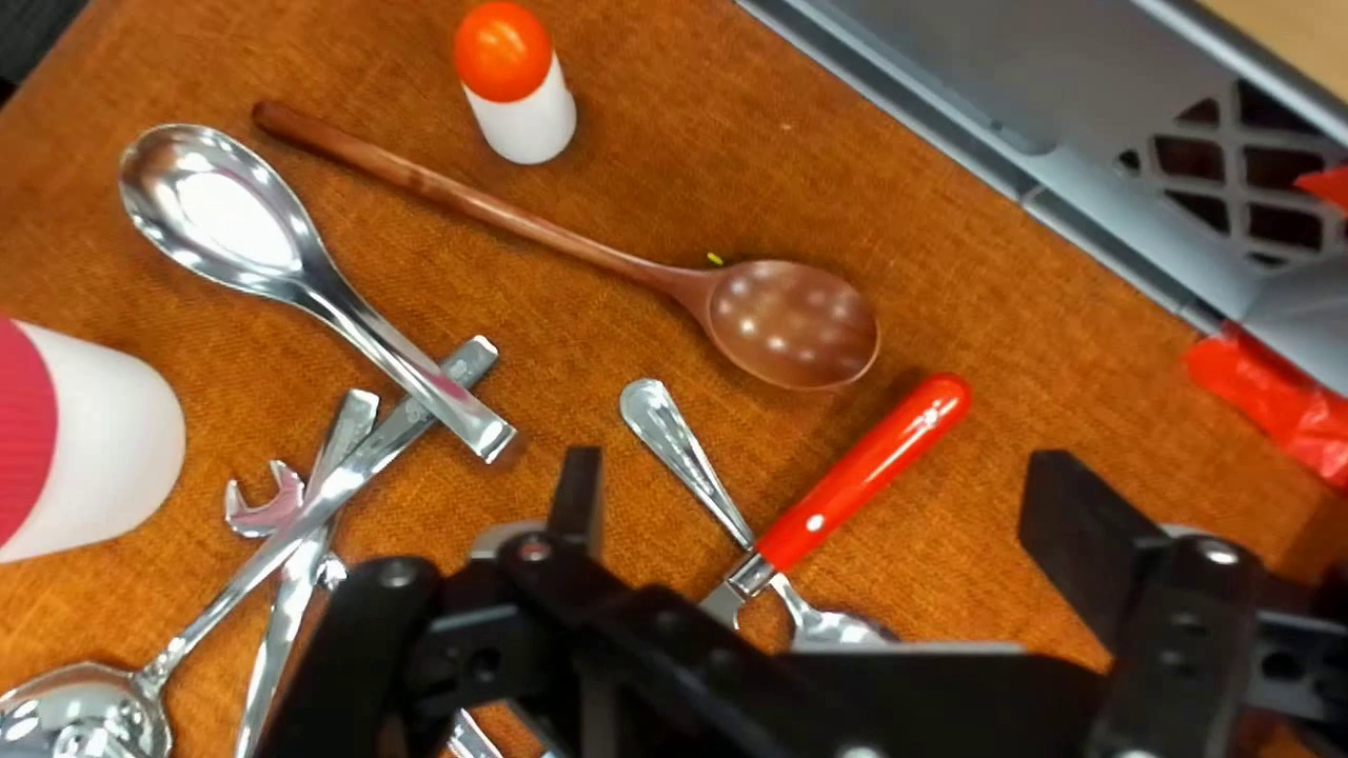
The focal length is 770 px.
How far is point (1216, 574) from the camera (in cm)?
11.1
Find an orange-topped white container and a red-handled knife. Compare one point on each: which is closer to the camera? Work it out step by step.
Orange-topped white container: at (508, 66), depth ≈ 21.7 cm
Red-handled knife: at (924, 417), depth ≈ 24.1 cm
Compare the depths: 21.7 < 24.1
Closer to the camera: orange-topped white container
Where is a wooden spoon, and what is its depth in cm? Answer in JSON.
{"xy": [784, 317], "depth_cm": 25.2}
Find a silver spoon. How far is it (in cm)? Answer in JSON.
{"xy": [217, 212], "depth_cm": 25.1}
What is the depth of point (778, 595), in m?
0.26
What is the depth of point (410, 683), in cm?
9.2
